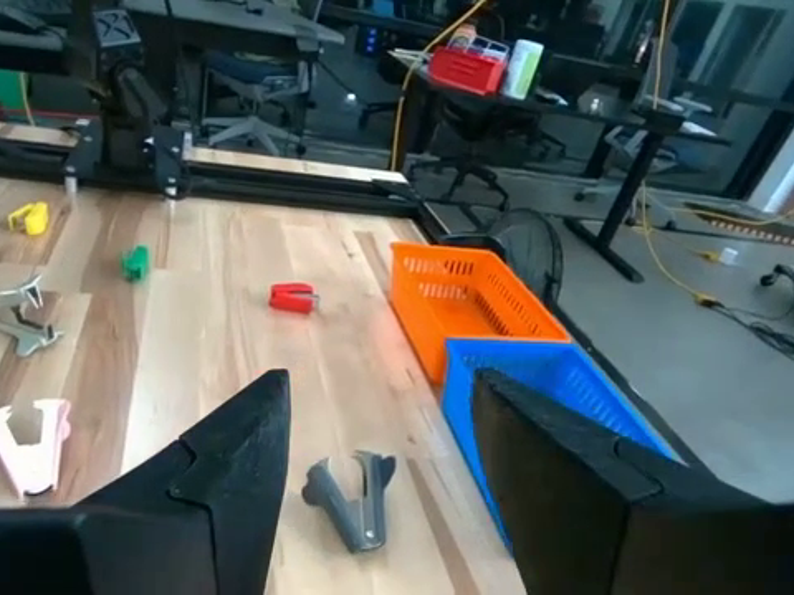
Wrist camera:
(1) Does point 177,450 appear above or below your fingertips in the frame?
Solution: Point 177,450 appears below the fingertips in the frame.
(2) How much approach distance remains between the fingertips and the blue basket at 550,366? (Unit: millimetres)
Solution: The blue basket at 550,366 is 278 millimetres ahead.
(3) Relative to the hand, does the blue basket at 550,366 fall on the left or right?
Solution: Right, I think.
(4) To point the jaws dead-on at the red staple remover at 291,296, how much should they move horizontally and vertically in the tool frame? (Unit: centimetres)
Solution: You'd move 5.3 centimetres to the left and 11.1 centimetres down.
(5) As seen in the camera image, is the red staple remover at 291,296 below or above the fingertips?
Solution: The red staple remover at 291,296 appears above the fingertips in the camera image.
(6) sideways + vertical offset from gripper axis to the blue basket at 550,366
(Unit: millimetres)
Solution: To line the gripper up with the blue basket at 550,366 in its own frame, it should move 154 millimetres to the right and 141 millimetres down.
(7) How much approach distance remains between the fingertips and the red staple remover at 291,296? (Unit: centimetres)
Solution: 35.3 centimetres or so.
